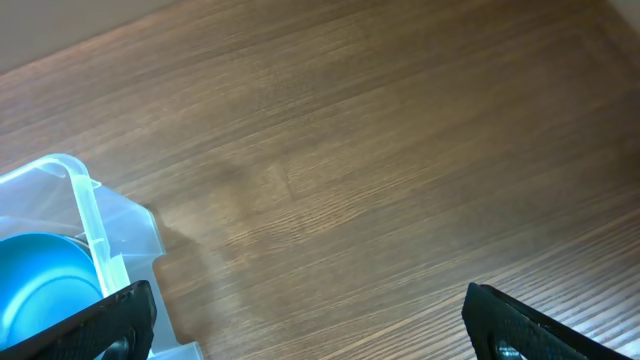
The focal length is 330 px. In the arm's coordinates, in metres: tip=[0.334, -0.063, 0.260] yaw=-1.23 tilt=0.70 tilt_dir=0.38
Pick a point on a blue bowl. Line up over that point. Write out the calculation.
Blue bowl: pixel (50, 288)
Spot straight below the gripper: (324, 277)
Gap right in the picture ≈ -0.301 m
Gap up in the picture ≈ -0.016 m
Picture right, in the arm's axes = (cos(yaw), sin(yaw)) = (cos(-1.23), sin(-1.23)) = (0.334, -0.942)
Picture up, in the arm's axes = (-sin(yaw), cos(yaw)) = (0.942, 0.334)
Move = gap right × picture right + gap up × picture up = -0.301 × (0.334, -0.942) + (-0.016) × (0.942, 0.334) = (-0.116, 0.278) m
Goal = tip + move = (0.334, -0.063) + (-0.116, 0.278) = (0.218, 0.215) m
Distance to move = √((-0.116)² + 0.278²) = 0.301 m
Lined up before the move (within 0.02 m)? 0.301 ≥ 0.02, so no
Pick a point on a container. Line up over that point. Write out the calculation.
Container: pixel (56, 201)
Spot straight below the gripper: (324, 277)
Gap right in the picture ≈ -0.259 m
Gap up in the picture ≈ 0.068 m
Picture right, in the arm's axes = (cos(yaw), sin(yaw)) = (cos(-1.23), sin(-1.23)) = (0.334, -0.942)
Picture up, in the arm's axes = (-sin(yaw), cos(yaw)) = (0.942, 0.334)
Move = gap right × picture right + gap up × picture up = -0.259 × (0.334, -0.942) + 0.068 × (0.942, 0.334) = (-0.022, 0.267) m
Goal = tip + move = (0.334, -0.063) + (-0.022, 0.267) = (0.312, 0.204) m
Distance to move = √((-0.022)² + 0.267²) = 0.268 m
Lined up before the move (within 0.02 m)? 0.268 ≥ 0.02, so no
